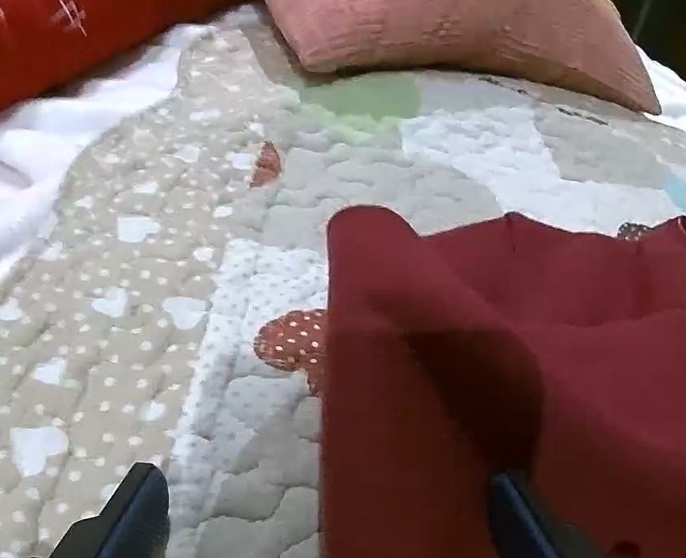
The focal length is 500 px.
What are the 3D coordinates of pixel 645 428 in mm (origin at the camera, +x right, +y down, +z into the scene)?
(81, 37, 111)

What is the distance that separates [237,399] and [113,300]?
0.191 ft

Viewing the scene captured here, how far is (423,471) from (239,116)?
0.216 m

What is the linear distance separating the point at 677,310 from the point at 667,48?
319.4 centimetres

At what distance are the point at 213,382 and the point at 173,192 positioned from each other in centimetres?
9.8

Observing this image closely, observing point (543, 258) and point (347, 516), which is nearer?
point (347, 516)

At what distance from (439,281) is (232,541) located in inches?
3.32

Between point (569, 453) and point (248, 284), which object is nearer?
point (569, 453)

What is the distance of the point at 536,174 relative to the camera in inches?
10.94

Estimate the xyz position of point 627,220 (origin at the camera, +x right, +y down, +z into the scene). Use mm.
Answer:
(167, -40, 259)

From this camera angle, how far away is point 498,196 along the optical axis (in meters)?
0.251

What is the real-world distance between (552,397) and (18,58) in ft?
1.057

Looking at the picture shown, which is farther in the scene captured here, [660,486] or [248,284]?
[248,284]

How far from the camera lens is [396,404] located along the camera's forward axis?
0.370 feet

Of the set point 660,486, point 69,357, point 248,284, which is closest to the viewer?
point 660,486

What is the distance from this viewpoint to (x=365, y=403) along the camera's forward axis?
0.115 metres

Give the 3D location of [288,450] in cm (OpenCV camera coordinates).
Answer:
(-1.5, 4.7, 13.1)

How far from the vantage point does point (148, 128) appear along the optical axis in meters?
0.242

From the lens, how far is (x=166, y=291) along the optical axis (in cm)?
16.5

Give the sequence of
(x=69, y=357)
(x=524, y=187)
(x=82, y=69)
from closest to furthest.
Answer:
(x=69, y=357)
(x=524, y=187)
(x=82, y=69)

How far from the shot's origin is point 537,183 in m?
0.271

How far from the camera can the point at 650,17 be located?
7.581ft

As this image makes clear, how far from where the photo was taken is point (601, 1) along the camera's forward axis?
391 millimetres
